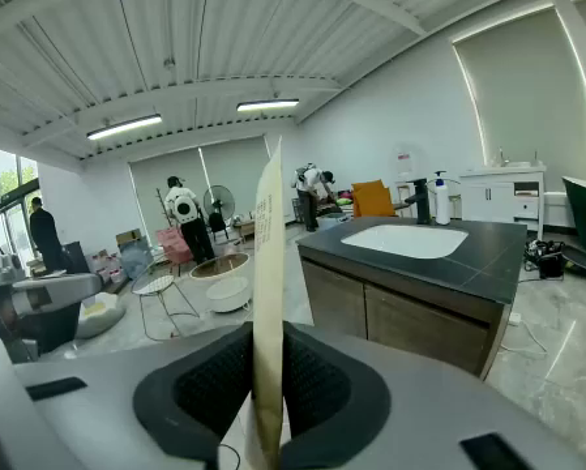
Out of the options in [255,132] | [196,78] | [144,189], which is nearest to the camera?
[196,78]

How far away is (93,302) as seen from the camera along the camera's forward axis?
1.866 m

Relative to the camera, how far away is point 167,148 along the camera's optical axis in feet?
12.394

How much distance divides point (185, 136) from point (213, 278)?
13.189ft

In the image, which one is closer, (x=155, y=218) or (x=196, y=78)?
(x=196, y=78)

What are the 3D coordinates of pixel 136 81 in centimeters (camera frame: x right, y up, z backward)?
(-197.7, 201.0, -165.3)

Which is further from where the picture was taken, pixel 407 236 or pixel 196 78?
pixel 196 78

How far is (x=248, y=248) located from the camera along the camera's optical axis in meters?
3.920

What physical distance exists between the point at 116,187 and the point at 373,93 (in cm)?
573.2

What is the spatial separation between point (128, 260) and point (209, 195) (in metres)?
2.250

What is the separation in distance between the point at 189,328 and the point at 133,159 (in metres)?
4.144

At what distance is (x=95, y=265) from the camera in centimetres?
281.3

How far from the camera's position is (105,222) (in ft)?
10.832

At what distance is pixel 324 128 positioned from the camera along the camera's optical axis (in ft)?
14.547

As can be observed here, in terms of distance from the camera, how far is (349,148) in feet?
13.242

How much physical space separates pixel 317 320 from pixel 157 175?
4.698 m

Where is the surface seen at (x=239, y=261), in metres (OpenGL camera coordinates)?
(-0.566, -0.290, -2.037)

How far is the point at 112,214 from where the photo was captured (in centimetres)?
338.9

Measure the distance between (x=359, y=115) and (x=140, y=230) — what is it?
5.405 m

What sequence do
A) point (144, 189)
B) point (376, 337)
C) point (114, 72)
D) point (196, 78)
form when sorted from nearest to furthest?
point (376, 337) → point (114, 72) → point (196, 78) → point (144, 189)

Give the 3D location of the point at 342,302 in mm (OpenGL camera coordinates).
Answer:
(203, -271, -780)

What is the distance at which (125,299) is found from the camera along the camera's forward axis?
2.395 meters
